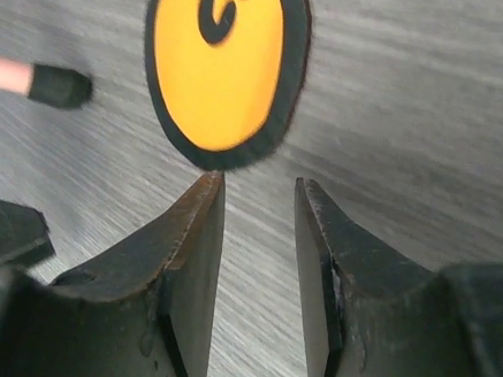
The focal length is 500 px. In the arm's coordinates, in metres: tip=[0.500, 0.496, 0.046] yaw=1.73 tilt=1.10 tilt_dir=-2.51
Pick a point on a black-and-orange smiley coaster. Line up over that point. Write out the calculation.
Black-and-orange smiley coaster: pixel (227, 37)
Spot straight below the gripper: (291, 184)
Offset right in the image ≈ -0.024 m
Offset up in the image ≈ 0.050 m
Image right, in the arm's axes = (cos(yaw), sin(yaw)) = (cos(1.73), sin(1.73)) = (-0.159, 0.987)
Image up, in the arm's axes = (-sin(yaw), cos(yaw)) = (-0.987, -0.159)
Move = offset right × image right + offset up × image up = -0.024 × (-0.159, 0.987) + 0.050 × (-0.987, -0.159) = (-0.046, -0.032) m
Target = tip + move = (0.500, 0.496) + (-0.046, -0.032) = (0.454, 0.464) m
Distance to move = √((-0.046)² + (-0.032)²) = 0.056 m
Lined up to begin with (within 0.02 m)? 0.056 ≥ 0.02, so no
